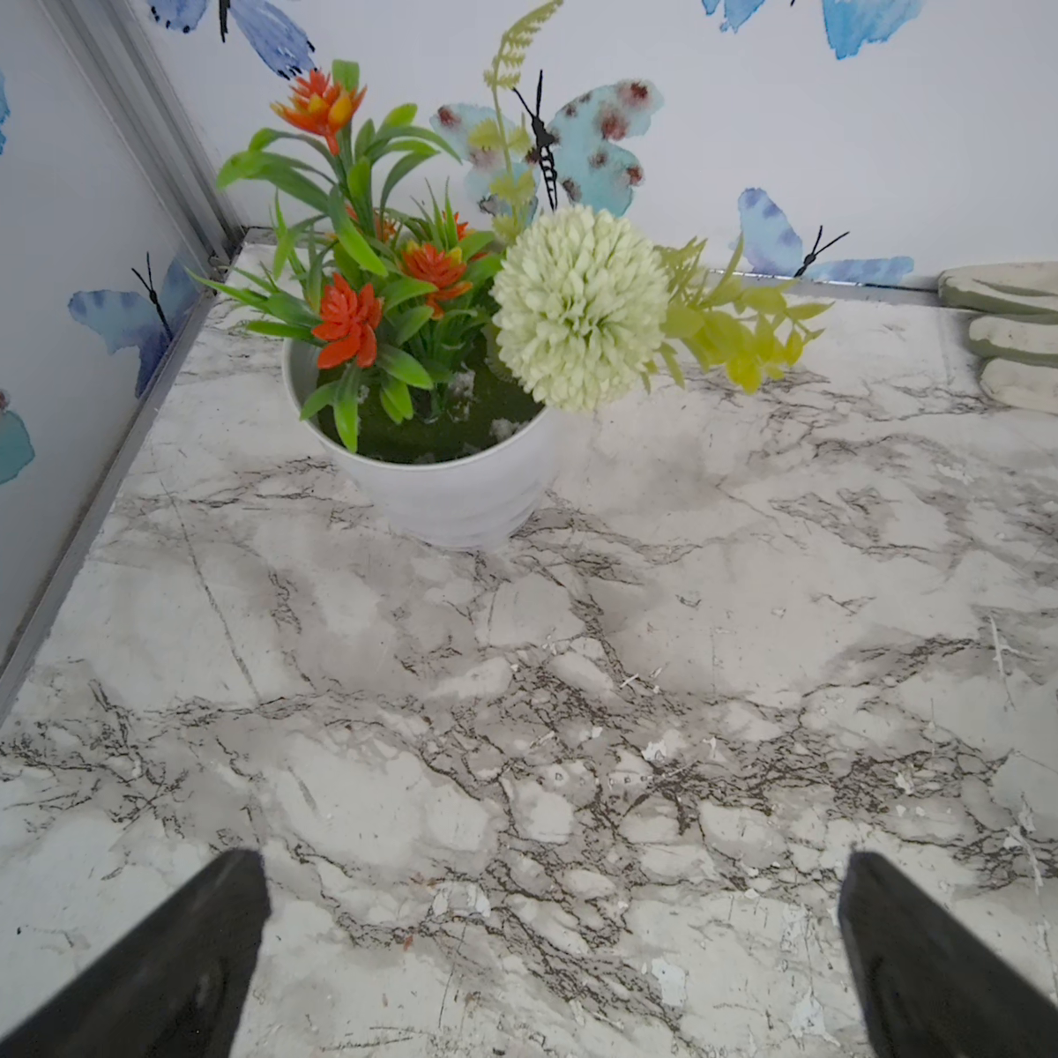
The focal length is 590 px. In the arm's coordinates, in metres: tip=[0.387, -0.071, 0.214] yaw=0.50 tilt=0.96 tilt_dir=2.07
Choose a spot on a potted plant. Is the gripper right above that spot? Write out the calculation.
Potted plant: at (456, 487)
Spot straight below the gripper: (542, 878)
Offset right in the picture: about -0.036 m
Offset up in the picture: about 0.134 m
Picture right, in the arm's axes = (cos(yaw), sin(yaw)) = (cos(0.50), sin(0.50)) = (0.878, 0.479)
Picture up, in the arm's axes = (-sin(yaw), cos(yaw)) = (-0.479, 0.878)
Move = offset right * picture right + offset up * picture up = -0.036 * (0.878, 0.479) + 0.134 * (-0.479, 0.878) = (-0.096, 0.100) m
Goal = tip + move = (0.387, -0.071) + (-0.096, 0.100) = (0.291, 0.029) m
Distance to move = sqrt((-0.096)^2 + 0.100^2) = 0.139 m
Lined up (within 0.02 m)? 0.139 >= 0.02, so no
